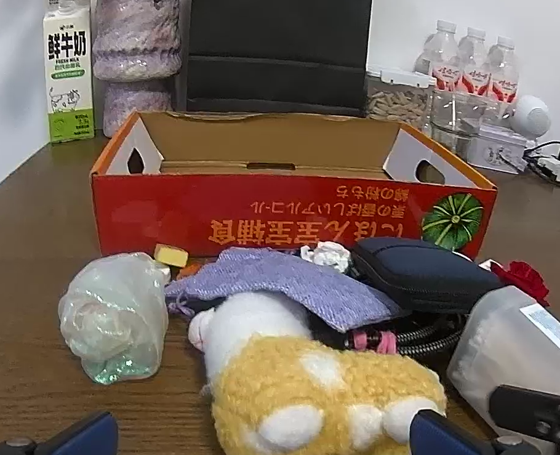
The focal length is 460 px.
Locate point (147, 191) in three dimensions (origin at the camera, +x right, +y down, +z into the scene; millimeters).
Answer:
(-97, -28, 328)

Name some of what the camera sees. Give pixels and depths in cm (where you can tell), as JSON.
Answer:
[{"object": "translucent white bottle", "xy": [520, 356], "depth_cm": 19.9}, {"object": "milk carton", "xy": [68, 68], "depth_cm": 62.6}, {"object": "black paper bag", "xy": [281, 18], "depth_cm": 61.8}, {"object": "purple knitted cloth", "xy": [292, 282], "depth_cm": 23.7}, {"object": "crumpled clear bag", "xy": [115, 313]}, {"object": "open red cardboard box", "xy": [292, 220], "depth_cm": 35.6}]

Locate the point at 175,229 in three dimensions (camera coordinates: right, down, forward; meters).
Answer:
(-0.079, 0.000, 0.346)

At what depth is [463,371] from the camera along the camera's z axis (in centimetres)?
23.1

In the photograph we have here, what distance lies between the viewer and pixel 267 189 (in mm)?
340

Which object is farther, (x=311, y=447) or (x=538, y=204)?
(x=538, y=204)

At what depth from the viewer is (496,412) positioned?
0.167 meters

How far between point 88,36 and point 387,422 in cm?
67.1

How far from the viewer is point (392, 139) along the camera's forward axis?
0.581 m

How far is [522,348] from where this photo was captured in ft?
0.657

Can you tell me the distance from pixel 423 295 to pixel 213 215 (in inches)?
6.76

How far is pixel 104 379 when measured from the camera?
0.228 meters

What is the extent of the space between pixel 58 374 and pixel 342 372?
0.164m

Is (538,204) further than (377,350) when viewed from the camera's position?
Yes

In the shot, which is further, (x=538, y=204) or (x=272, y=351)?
(x=538, y=204)

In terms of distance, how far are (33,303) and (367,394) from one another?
0.801ft

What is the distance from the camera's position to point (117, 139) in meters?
0.402

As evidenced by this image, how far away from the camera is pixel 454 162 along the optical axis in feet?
1.459
